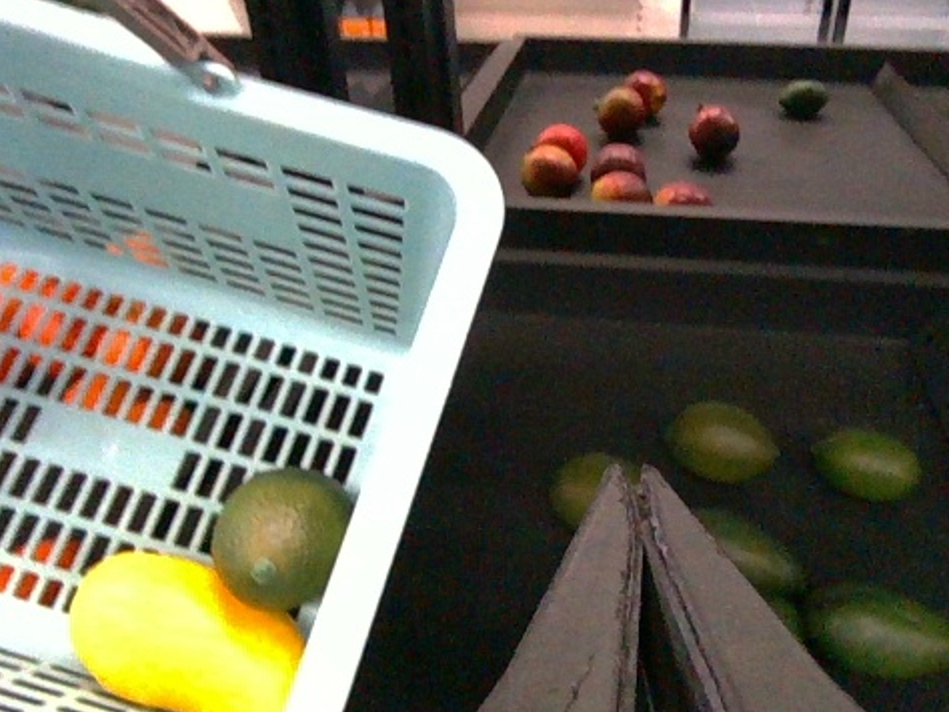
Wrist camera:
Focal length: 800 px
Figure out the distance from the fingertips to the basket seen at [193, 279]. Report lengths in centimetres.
44.1 cm
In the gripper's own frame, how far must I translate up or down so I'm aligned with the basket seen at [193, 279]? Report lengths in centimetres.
15.5 cm down
